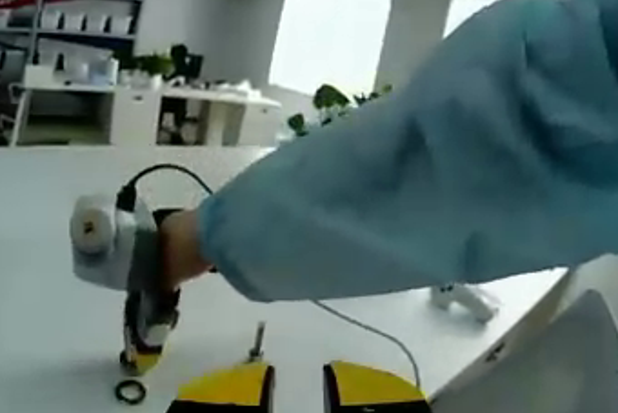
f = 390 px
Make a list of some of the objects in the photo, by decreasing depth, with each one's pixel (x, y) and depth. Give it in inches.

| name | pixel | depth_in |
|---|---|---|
| computer monitor | [188, 66] | 149.8 |
| green potted plant | [157, 66] | 122.0 |
| white desk | [133, 115] | 111.4 |
| black ring | [129, 392] | 13.9 |

